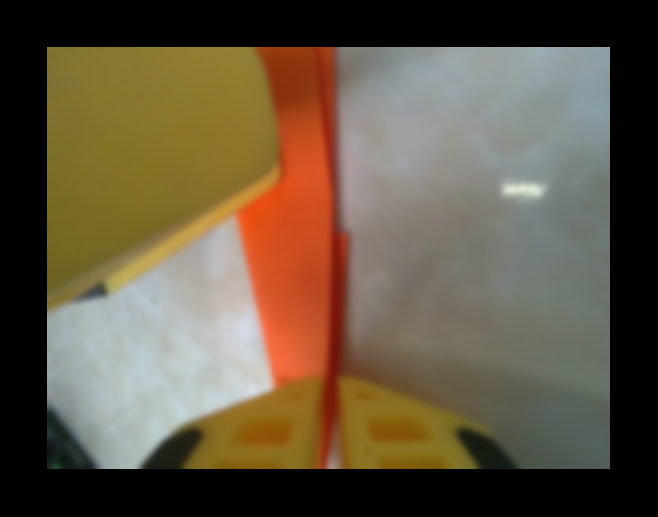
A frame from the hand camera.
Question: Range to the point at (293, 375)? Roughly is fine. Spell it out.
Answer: Eleven centimetres

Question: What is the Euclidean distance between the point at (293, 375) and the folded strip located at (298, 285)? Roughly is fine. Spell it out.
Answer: Three centimetres

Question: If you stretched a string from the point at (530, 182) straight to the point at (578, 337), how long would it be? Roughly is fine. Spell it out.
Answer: Three centimetres

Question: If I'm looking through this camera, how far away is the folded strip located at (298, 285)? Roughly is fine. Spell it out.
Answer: Ten centimetres

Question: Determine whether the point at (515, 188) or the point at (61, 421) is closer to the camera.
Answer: The point at (515, 188)

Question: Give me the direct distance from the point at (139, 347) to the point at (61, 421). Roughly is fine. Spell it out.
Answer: Twenty-four centimetres

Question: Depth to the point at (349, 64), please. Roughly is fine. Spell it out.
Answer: Eight centimetres

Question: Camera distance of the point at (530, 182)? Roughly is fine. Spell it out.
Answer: Six centimetres

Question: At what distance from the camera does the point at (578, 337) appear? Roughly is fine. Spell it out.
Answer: Six centimetres

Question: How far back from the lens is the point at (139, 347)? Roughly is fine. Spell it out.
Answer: Nineteen centimetres

